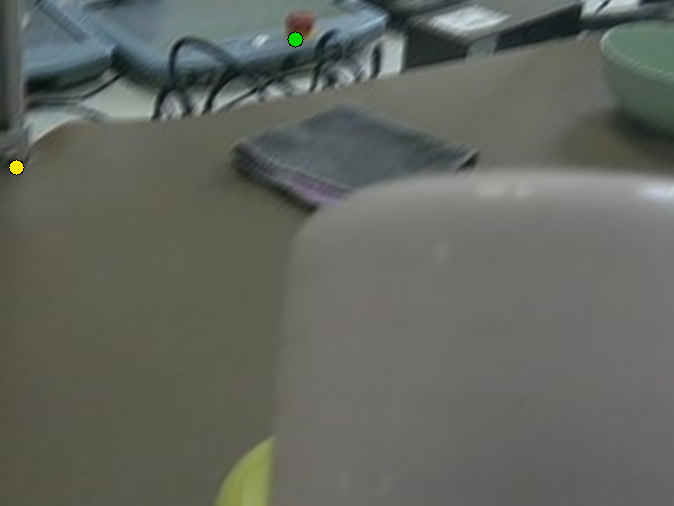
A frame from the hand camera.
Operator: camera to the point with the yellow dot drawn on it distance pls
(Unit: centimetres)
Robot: 75.8
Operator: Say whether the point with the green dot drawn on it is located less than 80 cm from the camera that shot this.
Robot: no
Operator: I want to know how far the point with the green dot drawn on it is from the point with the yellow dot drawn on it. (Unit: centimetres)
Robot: 50.8
